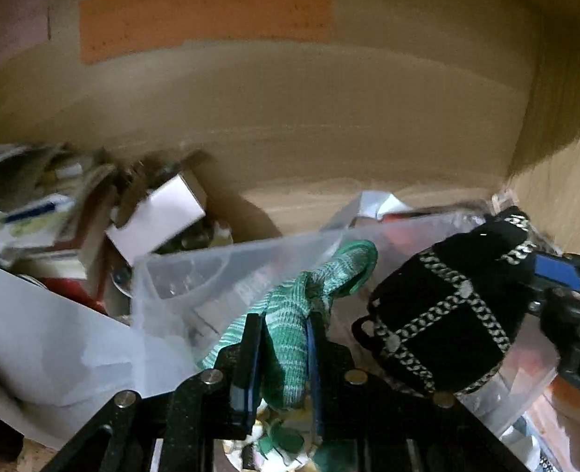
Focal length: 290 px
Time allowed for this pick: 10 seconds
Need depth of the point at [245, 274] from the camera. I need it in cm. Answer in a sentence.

The distance from the camera to the point at [245, 274] comes out to 18.6 centimeters.

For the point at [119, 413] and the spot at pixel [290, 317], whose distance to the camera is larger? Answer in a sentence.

Seen from the camera, of the point at [119, 413] and the spot at pixel [290, 317] the further one is the spot at pixel [290, 317].

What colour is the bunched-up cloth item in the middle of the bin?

It is green.

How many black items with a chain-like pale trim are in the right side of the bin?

Just one

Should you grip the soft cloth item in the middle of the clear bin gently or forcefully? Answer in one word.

Gently

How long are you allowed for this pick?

10 seconds

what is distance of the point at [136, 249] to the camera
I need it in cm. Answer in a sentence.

The camera is separated from the point at [136, 249] by 18.8 centimeters.

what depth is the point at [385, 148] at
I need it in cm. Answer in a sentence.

The depth at the point at [385, 148] is 28.5 centimeters.

